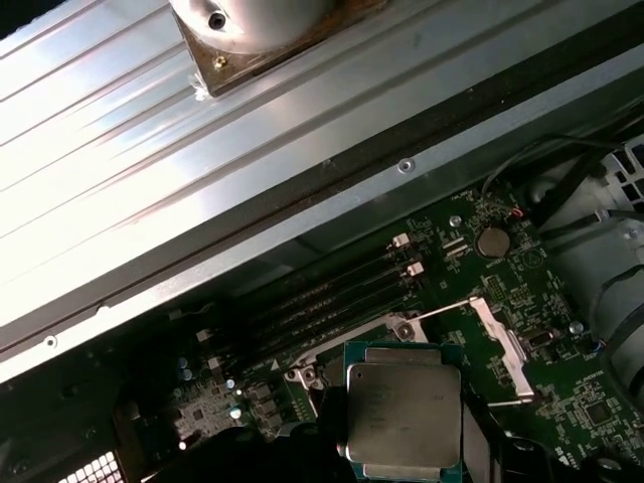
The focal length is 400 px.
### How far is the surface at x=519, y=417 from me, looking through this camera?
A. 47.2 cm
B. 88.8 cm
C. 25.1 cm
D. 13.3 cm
C

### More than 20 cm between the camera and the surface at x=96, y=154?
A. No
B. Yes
B

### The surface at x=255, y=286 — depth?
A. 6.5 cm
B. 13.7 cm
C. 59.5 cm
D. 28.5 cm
D

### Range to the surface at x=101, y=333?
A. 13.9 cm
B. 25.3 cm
A

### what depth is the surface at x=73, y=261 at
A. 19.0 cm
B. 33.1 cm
B

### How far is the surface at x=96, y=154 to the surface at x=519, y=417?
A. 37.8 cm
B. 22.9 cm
A

